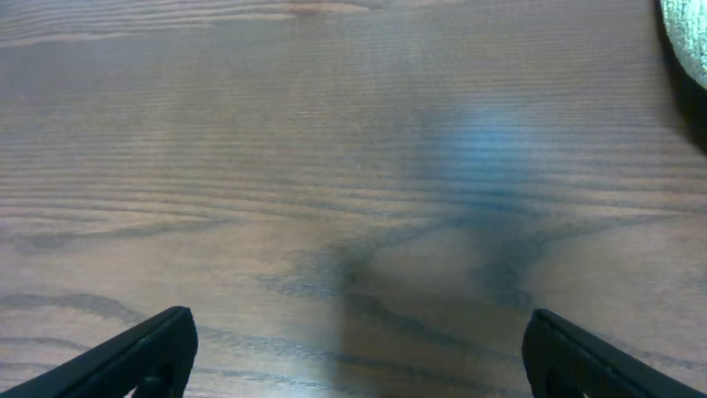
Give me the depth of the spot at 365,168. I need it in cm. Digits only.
22.8
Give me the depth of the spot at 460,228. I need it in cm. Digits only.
20.3
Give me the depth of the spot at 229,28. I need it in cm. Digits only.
30.4
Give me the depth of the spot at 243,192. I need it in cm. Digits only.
23.5
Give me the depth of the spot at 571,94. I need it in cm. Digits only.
22.7
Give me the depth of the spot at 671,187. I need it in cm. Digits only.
19.4
